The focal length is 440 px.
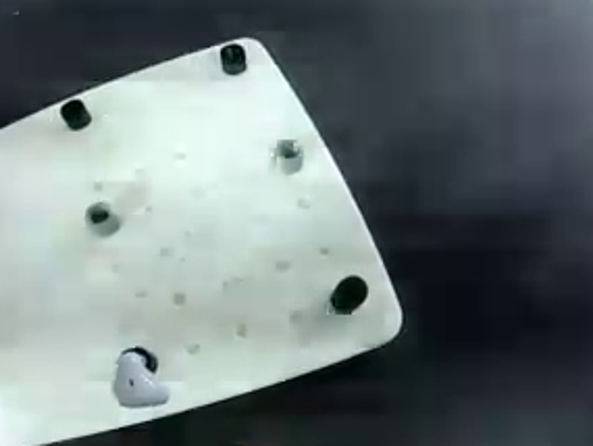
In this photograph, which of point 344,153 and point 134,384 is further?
point 344,153

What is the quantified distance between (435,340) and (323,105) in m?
0.116

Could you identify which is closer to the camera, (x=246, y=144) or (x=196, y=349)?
(x=196, y=349)

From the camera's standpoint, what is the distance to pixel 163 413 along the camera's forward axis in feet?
0.463

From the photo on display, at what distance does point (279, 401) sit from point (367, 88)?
15.3 cm

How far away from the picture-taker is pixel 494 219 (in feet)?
0.636

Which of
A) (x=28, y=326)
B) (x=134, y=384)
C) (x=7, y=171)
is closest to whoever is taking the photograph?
(x=134, y=384)

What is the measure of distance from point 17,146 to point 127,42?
0.088 metres

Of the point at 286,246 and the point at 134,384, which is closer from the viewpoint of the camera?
the point at 134,384

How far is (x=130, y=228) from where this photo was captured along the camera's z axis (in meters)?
0.169

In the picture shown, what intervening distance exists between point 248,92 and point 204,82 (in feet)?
0.072

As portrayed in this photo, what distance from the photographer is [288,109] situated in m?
0.200

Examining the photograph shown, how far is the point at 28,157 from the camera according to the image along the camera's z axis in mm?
181

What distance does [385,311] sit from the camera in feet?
0.540

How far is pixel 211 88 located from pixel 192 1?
0.276 feet

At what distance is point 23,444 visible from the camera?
0.129 m

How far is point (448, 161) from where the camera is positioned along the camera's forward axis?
0.204 meters

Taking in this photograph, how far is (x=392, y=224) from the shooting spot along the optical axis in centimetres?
18.6

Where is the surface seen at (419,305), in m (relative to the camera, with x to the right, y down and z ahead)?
(0.051, 0.030, 0.173)

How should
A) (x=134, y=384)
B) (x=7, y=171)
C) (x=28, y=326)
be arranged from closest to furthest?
(x=134, y=384)
(x=28, y=326)
(x=7, y=171)

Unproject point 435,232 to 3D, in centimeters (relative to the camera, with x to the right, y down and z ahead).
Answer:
(6.2, 0.2, 18.7)

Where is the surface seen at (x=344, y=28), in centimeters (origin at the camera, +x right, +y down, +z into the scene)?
(3.6, -11.0, 23.8)

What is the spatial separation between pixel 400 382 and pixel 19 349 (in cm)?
15.2
